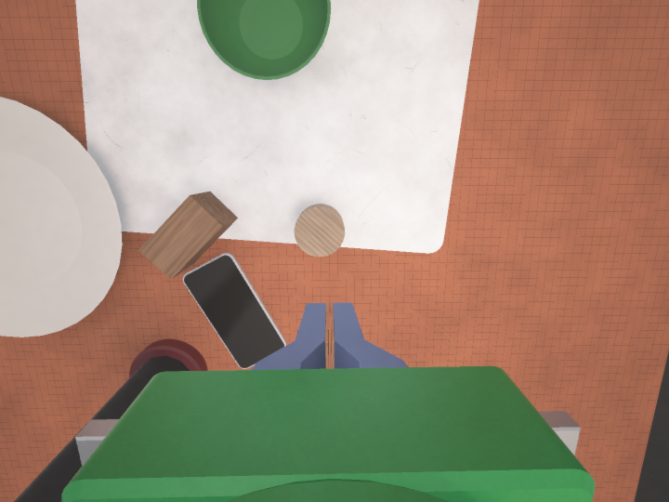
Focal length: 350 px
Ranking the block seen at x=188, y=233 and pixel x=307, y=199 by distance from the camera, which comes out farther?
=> pixel x=307, y=199
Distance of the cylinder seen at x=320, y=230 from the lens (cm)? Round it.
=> approximately 38 cm
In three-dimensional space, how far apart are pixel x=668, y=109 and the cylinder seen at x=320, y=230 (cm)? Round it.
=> approximately 40 cm
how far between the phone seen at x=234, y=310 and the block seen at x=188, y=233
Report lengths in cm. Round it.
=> approximately 12 cm
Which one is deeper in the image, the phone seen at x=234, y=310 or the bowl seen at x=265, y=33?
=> the phone
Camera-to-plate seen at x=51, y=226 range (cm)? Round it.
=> approximately 40 cm
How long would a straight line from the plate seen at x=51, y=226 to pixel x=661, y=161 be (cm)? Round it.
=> approximately 69 cm
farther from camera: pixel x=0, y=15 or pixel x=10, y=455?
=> pixel x=10, y=455
